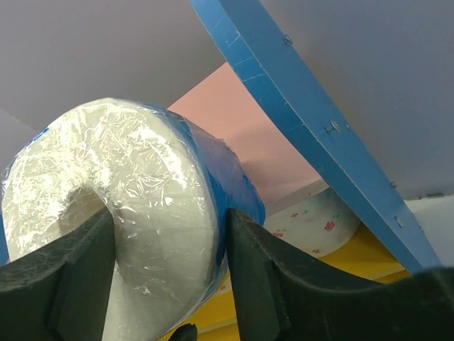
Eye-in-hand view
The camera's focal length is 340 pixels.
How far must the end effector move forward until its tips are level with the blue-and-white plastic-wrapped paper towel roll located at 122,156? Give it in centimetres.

0.9

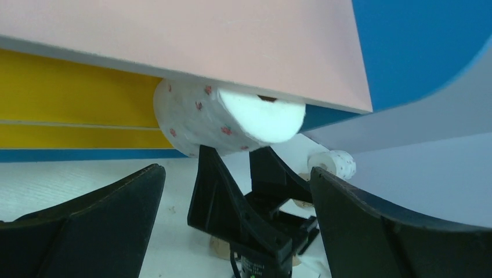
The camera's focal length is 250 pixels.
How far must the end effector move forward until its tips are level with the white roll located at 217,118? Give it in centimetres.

5.5

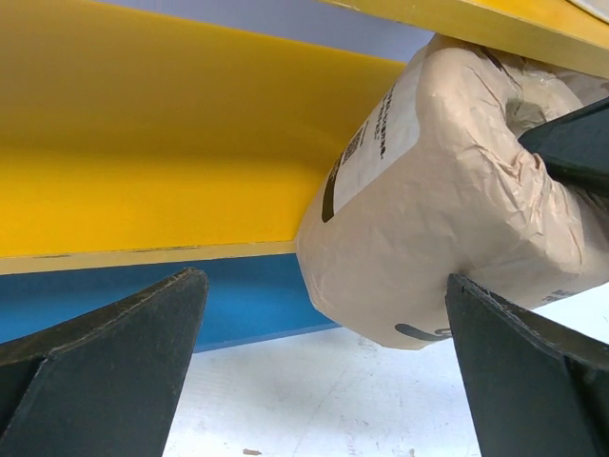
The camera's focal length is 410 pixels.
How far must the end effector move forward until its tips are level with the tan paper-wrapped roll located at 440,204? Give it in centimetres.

1.2

